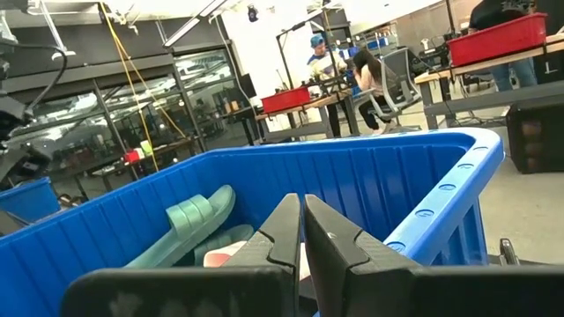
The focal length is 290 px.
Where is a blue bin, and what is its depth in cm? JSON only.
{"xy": [402, 181], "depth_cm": 31.3}
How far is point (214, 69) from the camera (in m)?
5.523
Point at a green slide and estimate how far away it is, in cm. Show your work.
Pixel: (198, 215)
Edge pixels: (166, 212), (194, 247)
Size in the image = √((194 − 166)² + (247 − 212)²) = 45 px
Real size ≈ 8.4 cm
Distance from the camera = focal length × real size ÷ size in the image = 290 × 8.4 ÷ 45 = 54.1 cm
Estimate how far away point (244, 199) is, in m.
0.591
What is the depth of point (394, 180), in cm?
32.0
